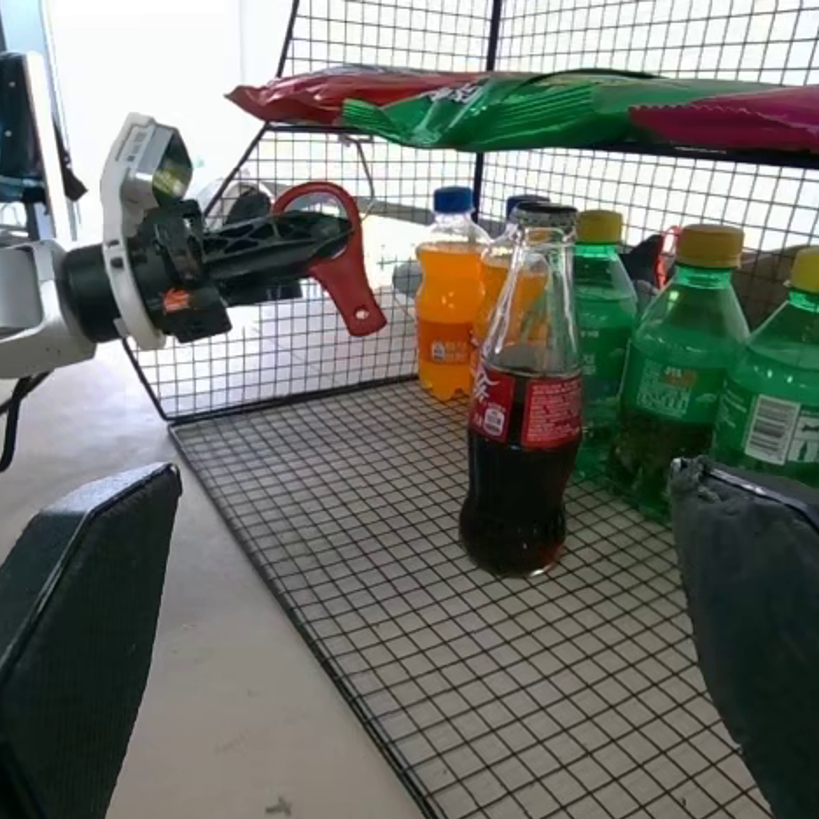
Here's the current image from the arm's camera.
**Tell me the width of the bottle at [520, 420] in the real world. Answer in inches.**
2.0 in

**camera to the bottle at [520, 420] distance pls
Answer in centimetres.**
31.7 cm

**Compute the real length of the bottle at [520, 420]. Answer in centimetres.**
18.4 cm

